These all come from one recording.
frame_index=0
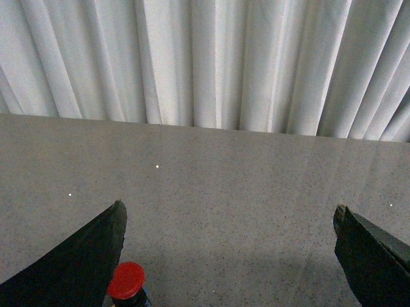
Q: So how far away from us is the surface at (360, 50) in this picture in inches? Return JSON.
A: {"result_in": 21}
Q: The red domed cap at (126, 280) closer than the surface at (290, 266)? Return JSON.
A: {"result": true}
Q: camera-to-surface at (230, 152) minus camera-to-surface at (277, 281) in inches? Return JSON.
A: {"result_in": 11}
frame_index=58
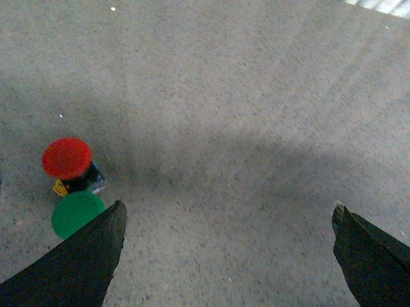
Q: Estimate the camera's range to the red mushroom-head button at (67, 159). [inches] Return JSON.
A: {"result_in": 7}
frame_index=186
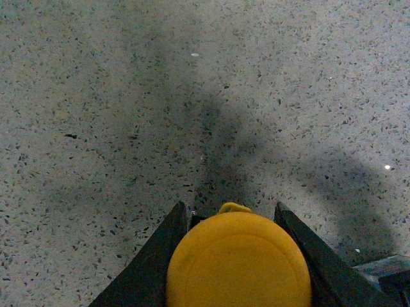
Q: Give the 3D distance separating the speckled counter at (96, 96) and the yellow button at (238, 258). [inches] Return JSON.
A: {"result_in": 5}
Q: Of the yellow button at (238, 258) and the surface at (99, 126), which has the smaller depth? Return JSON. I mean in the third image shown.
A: {"result": "yellow button at (238, 258)"}
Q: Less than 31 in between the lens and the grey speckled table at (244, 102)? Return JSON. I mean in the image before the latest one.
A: {"result": true}
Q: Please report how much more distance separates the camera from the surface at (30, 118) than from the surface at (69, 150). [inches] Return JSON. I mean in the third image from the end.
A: {"result_in": 7}
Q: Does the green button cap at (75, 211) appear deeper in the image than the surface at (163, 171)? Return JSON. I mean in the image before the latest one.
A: {"result": false}
